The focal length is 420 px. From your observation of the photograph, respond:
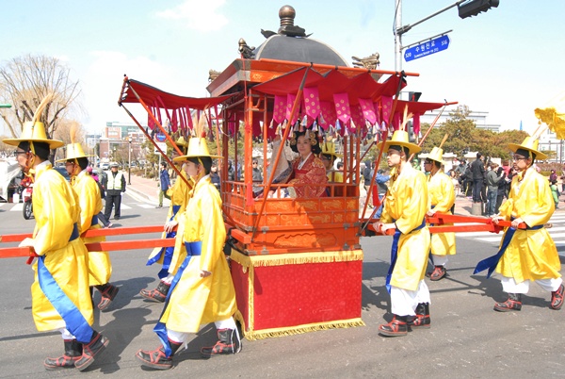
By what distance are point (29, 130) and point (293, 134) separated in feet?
9.24

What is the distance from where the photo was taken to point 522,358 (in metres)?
3.73

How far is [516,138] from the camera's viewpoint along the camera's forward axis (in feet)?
121

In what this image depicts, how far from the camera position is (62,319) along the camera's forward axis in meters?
3.30

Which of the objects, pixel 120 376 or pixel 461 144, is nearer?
pixel 120 376

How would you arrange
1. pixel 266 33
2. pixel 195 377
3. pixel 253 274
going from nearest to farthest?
1. pixel 195 377
2. pixel 253 274
3. pixel 266 33

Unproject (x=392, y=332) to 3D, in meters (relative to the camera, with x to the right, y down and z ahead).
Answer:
(1.07, 1.39, 4.13)

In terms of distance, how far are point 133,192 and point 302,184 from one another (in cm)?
2139

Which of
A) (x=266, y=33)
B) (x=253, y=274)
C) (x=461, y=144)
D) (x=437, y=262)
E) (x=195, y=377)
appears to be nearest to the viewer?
(x=195, y=377)

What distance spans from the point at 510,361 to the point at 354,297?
1.49 m

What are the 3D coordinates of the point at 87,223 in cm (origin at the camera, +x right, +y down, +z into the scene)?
(-217, 38, 471)

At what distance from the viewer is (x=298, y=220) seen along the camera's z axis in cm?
424

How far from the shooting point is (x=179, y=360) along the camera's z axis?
12.0 ft

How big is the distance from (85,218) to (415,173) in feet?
11.8

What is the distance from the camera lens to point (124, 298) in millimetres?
5484

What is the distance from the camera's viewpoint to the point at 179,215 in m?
5.41

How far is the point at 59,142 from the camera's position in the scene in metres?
3.68

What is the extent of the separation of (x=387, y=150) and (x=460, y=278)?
3066 millimetres

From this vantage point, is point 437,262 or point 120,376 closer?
point 120,376

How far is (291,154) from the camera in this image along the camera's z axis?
5.85m

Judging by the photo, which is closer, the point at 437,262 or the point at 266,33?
the point at 266,33

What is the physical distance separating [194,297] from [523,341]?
318cm

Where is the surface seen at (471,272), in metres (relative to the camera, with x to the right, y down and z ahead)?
(3.06, 1.35, 6.87)
